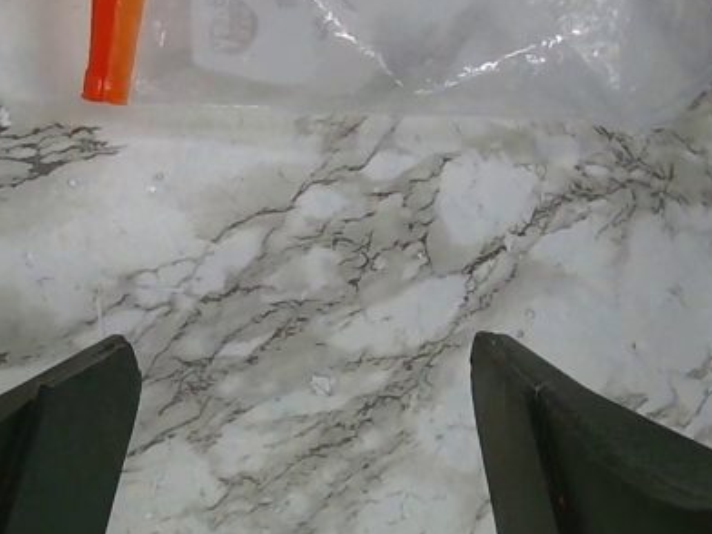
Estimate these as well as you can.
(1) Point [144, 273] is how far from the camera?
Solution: 24.2 centimetres, roughly.
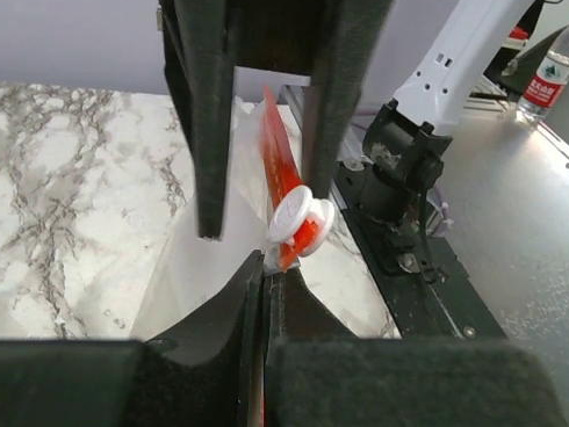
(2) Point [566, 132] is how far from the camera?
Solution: 238.4 centimetres, roughly.
